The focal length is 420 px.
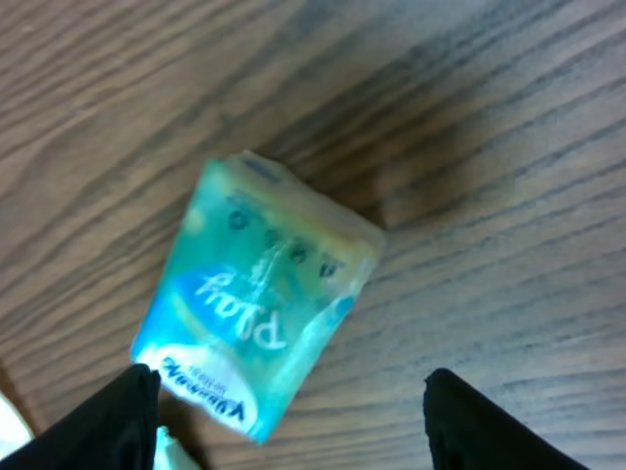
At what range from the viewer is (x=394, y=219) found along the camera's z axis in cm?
12.7

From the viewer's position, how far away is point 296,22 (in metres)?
0.12

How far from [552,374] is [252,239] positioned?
4.06 inches

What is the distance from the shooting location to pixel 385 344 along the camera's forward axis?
14.2 cm

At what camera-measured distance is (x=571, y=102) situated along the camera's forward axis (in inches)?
4.28

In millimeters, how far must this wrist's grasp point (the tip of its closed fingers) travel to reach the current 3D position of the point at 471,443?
37

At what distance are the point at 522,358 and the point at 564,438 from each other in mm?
33

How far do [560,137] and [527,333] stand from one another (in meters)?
0.06

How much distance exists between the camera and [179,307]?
11.7 cm

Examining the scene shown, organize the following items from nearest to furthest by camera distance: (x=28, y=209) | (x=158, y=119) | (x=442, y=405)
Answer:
1. (x=442, y=405)
2. (x=158, y=119)
3. (x=28, y=209)

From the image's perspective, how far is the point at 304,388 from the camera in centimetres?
15.4

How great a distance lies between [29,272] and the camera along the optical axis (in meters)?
0.16

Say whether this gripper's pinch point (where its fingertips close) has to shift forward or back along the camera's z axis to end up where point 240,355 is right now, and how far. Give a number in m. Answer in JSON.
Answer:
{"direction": "forward", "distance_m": 0.023}

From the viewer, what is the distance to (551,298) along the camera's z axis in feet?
0.41

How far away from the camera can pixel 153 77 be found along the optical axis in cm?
12.8

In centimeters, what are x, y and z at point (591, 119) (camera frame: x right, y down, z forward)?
(7.1, -3.0, 10.9)

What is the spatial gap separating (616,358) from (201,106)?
14.6 centimetres

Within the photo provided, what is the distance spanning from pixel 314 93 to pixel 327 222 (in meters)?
0.04

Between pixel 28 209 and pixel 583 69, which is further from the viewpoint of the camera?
pixel 28 209

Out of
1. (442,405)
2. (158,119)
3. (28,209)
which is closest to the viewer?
(442,405)

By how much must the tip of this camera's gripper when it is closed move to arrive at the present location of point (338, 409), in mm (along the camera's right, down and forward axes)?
(12, 29, 59)

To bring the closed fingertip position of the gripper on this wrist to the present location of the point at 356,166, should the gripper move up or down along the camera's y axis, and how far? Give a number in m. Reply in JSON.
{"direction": "up", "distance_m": 0.054}

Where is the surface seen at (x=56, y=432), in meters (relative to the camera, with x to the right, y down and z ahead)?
(-0.039, 0.030, 0.063)

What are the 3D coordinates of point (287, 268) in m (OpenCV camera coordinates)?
(-0.007, 0.008, 0.107)

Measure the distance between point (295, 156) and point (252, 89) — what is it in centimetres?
2.3

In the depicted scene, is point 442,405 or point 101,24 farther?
point 101,24
